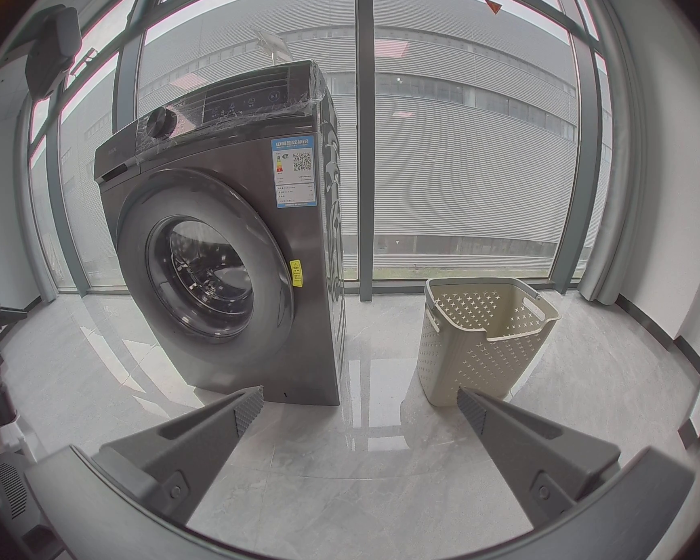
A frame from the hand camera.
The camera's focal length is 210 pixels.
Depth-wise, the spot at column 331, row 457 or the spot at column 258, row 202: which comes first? spot at column 258, row 202
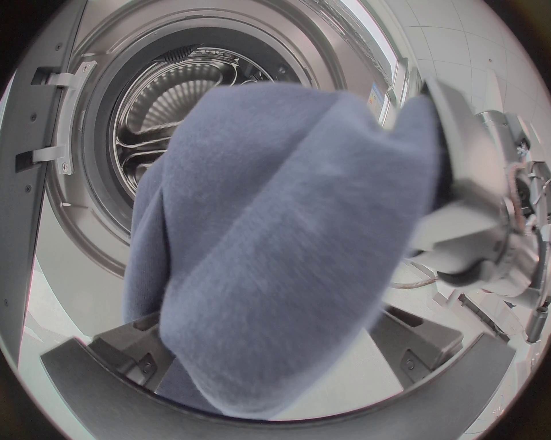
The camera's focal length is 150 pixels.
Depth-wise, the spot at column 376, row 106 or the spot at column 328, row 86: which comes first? spot at column 328, row 86
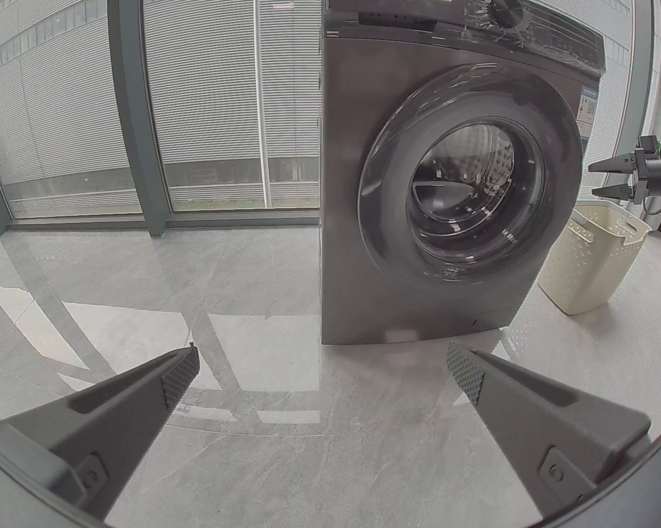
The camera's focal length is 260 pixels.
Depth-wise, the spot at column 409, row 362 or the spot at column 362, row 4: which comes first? spot at column 362, row 4
